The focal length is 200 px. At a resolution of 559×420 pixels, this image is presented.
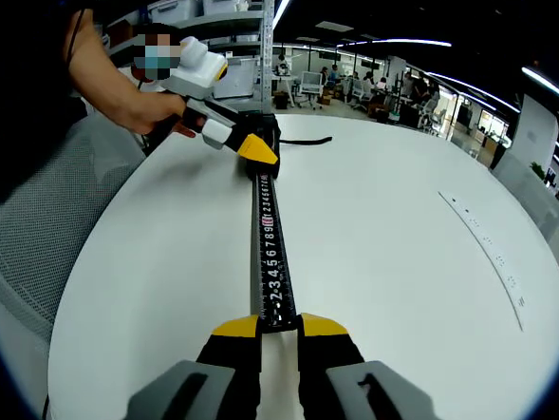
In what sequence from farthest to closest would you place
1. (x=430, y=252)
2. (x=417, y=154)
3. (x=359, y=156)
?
(x=417, y=154) → (x=359, y=156) → (x=430, y=252)

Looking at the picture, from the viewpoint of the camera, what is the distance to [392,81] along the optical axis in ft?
13.143

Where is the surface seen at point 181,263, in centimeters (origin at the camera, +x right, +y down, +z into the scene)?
(-9.3, 5.0, 17.0)

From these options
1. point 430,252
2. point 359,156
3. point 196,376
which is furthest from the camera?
point 359,156

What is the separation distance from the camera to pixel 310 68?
15.259ft

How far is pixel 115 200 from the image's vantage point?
24.8 cm

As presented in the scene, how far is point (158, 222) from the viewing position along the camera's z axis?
0.695ft

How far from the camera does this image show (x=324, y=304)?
14.5 cm

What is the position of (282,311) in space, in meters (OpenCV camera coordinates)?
(0.002, 0.064, 0.116)

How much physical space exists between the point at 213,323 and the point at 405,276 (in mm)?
180

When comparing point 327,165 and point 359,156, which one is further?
point 359,156

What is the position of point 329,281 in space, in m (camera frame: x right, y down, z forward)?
(0.043, 0.062, 0.162)

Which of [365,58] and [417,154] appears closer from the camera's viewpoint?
[417,154]

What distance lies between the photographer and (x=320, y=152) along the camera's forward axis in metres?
0.365

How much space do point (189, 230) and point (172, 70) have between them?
0.191 metres

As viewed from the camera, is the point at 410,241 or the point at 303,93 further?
the point at 303,93

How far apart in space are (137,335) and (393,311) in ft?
0.714

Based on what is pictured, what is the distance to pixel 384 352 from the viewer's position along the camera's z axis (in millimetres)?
109

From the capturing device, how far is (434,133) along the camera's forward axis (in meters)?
3.610

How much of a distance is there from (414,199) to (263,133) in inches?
9.68

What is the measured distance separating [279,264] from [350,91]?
214.32 inches

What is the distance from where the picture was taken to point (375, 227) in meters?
0.213

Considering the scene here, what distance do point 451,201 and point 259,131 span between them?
348 mm
